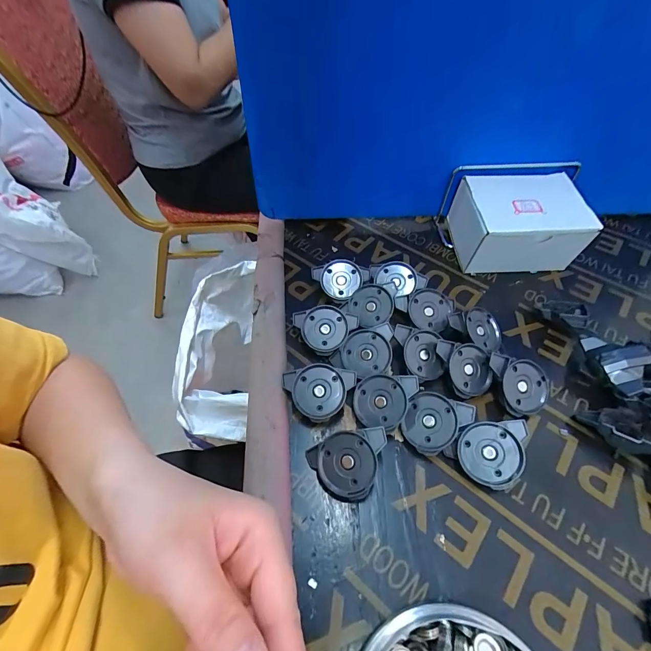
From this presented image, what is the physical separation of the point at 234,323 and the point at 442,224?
356 mm

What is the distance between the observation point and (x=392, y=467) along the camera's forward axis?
0.832 feet

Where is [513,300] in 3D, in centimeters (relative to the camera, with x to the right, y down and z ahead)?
(19.9, -2.6, 35.3)

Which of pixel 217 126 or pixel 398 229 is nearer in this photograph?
pixel 398 229

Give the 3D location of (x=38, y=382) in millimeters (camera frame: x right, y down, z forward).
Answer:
(-235, 47, 272)

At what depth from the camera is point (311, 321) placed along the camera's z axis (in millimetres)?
310

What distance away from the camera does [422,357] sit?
295 millimetres

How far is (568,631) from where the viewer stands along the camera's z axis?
19.7 cm

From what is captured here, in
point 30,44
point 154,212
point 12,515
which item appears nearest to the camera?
point 12,515

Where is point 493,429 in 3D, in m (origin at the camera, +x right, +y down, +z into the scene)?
(0.122, 0.075, 0.243)

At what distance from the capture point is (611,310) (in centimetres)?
34.1

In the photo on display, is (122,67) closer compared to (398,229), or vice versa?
(398,229)

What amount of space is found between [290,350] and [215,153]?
75.4cm

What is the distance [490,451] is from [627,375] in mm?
139

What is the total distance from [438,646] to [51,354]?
13.86 inches

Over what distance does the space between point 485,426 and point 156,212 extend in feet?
3.664

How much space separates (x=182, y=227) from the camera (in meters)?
0.962

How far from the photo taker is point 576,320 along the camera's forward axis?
0.312m

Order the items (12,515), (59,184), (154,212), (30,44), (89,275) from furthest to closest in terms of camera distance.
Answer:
(59,184), (89,275), (154,212), (30,44), (12,515)

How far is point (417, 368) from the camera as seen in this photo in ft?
0.943

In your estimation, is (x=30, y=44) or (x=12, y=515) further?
(x=30, y=44)

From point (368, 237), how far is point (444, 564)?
32.8 centimetres

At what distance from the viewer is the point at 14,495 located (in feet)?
0.672
